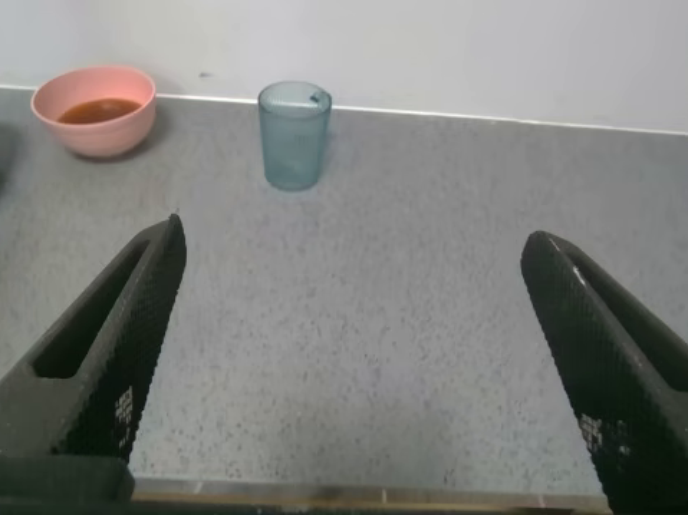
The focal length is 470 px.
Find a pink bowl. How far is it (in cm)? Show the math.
Location: (102, 139)
Endpoints: (33, 111), (154, 111)
Size in pixels = 154 - 33 = 121 px
Actual size ≈ 14.0 cm
Distance from the camera = focal length · actual size / size in pixels = 470 · 14.0 / 121 = 54.4 cm
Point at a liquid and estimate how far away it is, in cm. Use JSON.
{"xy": [98, 111], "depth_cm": 62.5}
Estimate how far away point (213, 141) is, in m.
0.653
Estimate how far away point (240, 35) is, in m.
0.651
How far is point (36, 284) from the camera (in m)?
0.471
